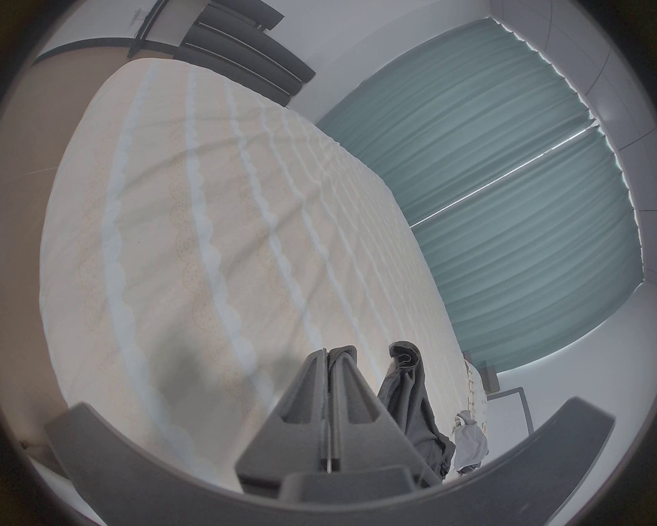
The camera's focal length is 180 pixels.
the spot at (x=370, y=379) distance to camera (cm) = 21.3
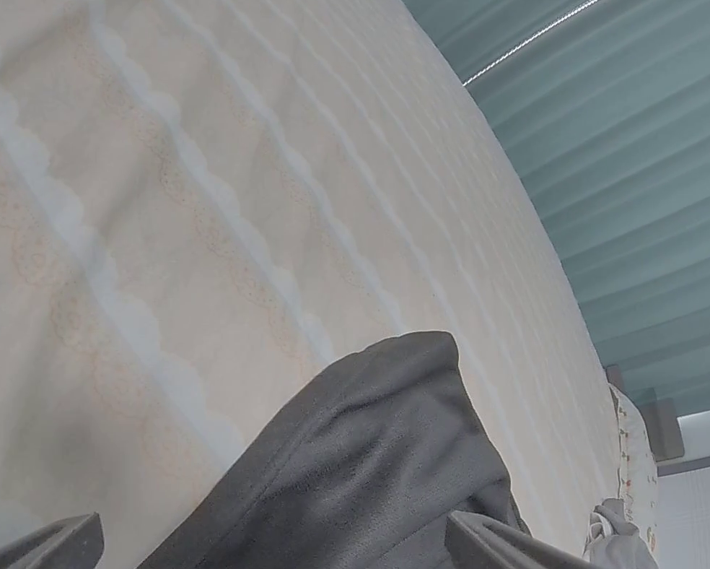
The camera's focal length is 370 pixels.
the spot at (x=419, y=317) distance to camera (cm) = 27.8
